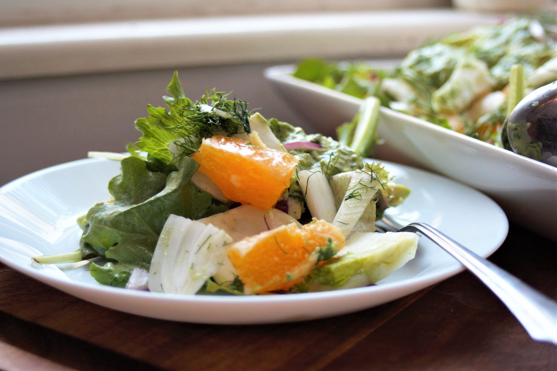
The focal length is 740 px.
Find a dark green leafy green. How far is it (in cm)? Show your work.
Pixel: (142, 215)
Edges: (92, 265), (196, 163)
Apparent span = √((196 - 92)² + (265 - 163)²) = 146 px
Actual span ≈ 6.6 cm
Distance = focal length × actual span / apparent span = 740 × 6.6 / 146 = 33.5 cm
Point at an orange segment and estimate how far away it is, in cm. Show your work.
Pixel: (281, 255)
Edges: (238, 273), (339, 230)
Apparent span = √((339 - 238)² + (273 - 230)²) = 110 px
Actual span ≈ 4.3 cm
Distance = focal length × actual span / apparent span = 740 × 4.3 / 110 = 28.9 cm
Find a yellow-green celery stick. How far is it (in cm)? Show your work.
Pixel: (366, 126)
Edges: (359, 154), (373, 97)
Apparent span = √((373 - 359)² + (154 - 97)²) = 59 px
Actual span ≈ 3.6 cm
Distance = focal length × actual span / apparent span = 740 × 3.6 / 59 = 45.2 cm
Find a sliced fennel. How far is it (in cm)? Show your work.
Pixel: (363, 261)
Edges: (299, 287), (416, 238)
Apparent span = √((416 - 299)² + (287 - 238)²) = 127 px
Actual span ≈ 5.2 cm
Distance = focal length × actual span / apparent span = 740 × 5.2 / 127 = 30.3 cm
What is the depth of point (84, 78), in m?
0.597
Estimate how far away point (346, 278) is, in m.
0.294
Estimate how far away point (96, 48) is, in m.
0.586
